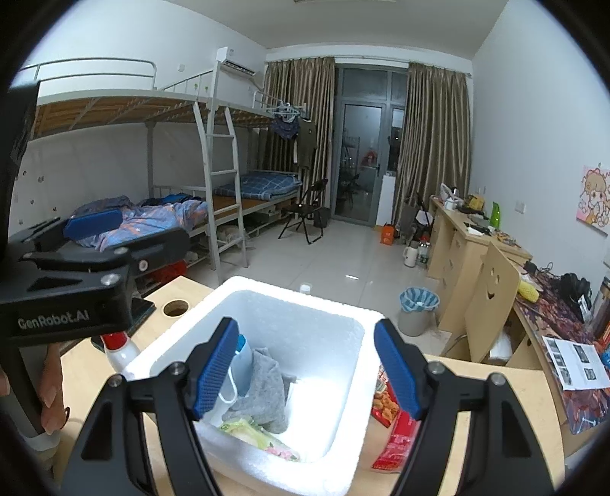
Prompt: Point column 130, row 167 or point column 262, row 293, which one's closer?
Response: point column 262, row 293

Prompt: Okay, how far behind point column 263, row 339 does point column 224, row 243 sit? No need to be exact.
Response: 162 centimeters

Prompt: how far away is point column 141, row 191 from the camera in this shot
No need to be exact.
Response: 194 centimeters

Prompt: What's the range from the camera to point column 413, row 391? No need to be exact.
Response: 7 centimeters

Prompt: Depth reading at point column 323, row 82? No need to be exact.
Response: 280 centimeters

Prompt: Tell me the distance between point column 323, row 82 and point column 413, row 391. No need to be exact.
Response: 389 centimeters

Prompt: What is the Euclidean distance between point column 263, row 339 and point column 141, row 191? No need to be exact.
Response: 250 centimeters

